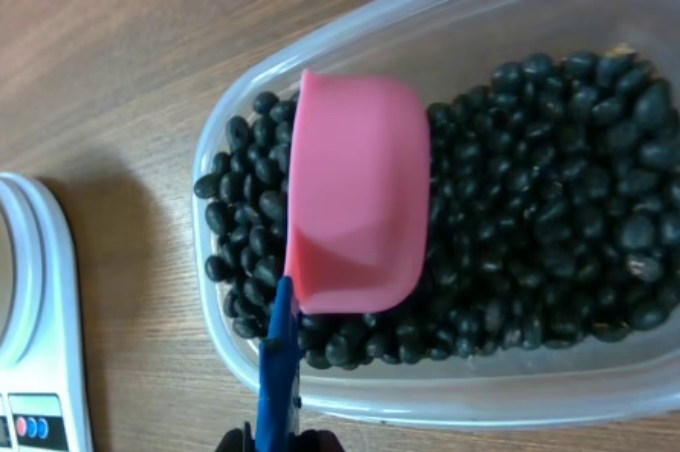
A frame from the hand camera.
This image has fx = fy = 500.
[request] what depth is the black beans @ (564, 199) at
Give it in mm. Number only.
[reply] 155
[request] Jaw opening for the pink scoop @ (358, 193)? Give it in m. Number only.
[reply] 0.038
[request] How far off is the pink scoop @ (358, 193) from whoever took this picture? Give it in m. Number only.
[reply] 0.127
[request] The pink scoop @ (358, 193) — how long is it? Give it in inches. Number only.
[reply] 2.6
